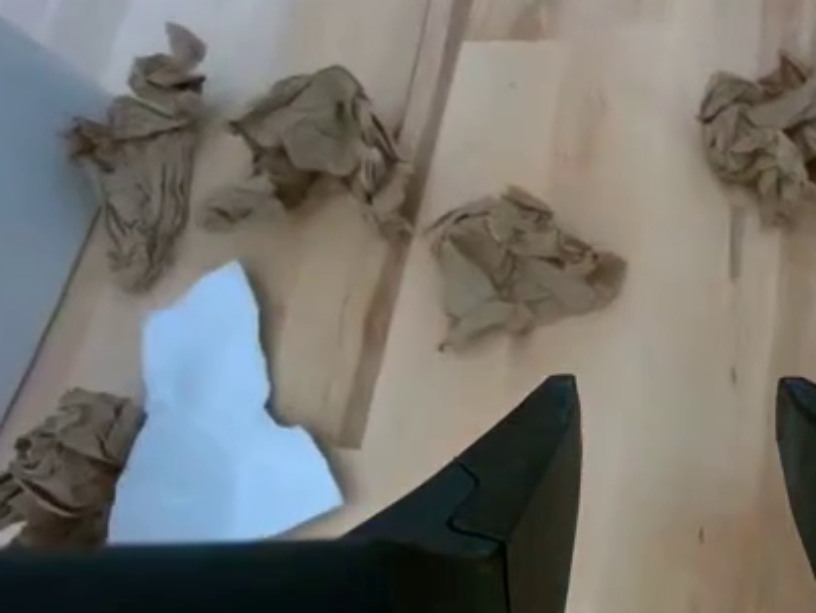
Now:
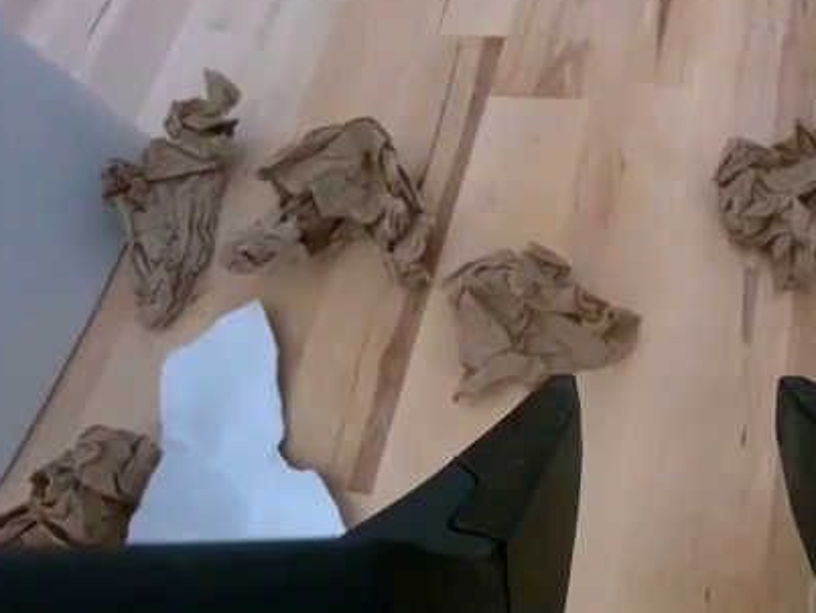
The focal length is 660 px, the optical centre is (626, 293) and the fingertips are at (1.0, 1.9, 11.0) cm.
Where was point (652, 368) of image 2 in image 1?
[639, 311]
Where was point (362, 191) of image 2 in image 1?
[336, 143]
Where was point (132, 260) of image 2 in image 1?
[106, 224]
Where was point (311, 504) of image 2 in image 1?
[300, 462]
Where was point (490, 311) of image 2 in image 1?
[472, 259]
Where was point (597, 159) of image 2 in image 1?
[577, 101]
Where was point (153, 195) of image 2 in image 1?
[121, 155]
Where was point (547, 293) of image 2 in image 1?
[528, 237]
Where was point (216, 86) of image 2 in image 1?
[180, 40]
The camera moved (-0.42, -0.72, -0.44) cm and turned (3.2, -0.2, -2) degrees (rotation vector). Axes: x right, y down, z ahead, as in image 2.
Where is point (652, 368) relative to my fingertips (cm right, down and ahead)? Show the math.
Same point in image 1: (639, 311)
Lens distortion: small
With the camera's turn undone = (639, 311) rotated by (-3.2, 0.2, 2) degrees = (640, 348)
Shift in y = 348 - 368 = -20 px
Pixels from centre = 348 - 293 = 55 px
Depth = (focal length * move down - pixels from centre * move ahead) / shift = (660 * (-0.72) - 55 * (-0.44)) / (-20) = (-475.2 - (-24.2)) / (-20) = -451 / (-20) = 22.6 cm
Right of the camera = (x - centre x) * depth / focal length = (652 - 626) * 22.6 / 660 = 0.9 cm
Down from the camera = (y - centre y) * depth / focal length = (368 - 293) * 22.6 / 660 = 2.6 cm
From the fingertips = (right, down, depth) - fingertips = (0.9, 2.6, 22.6) - (1.0, 1.9, 11.0) = (-0.1, 0.7, 11.6) cm
Would the fingertips close on that exact spot? no
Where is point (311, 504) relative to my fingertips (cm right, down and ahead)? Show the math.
Same point in image 1: (300, 462)
Lens distortion: small
With the camera's turn undone = (300, 462) rotated by (-3.2, 0.2, 2) degrees = (291, 490)
Shift in x = 291 - 311 = -20 px
Pixels from centre = 291 - 626 = -335 px
Depth = (focal length * move right - pixels from centre * move ahead) / shift = (660 * (-0.42) - (-335) * (-0.44)) / (-20) = (-277.2 - 147.4) / (-20) = -424.6 / (-20) = 21.2 cm
Right of the camera = (x - centre x) * depth / focal length = (311 - 626) * 21.2 / 660 = -10.1 cm
Down from the camera = (y - centre y) * depth / focal length = (504 - 293) * 21.2 / 660 = 6.8 cm
From the fingertips = (right, down, depth) - fingertips = (-10.1, 6.8, 21.2) - (1.0, 1.9, 11.0) = (-11.1, 4.9, 10.2) cm
Would the fingertips close on that exact spot? no
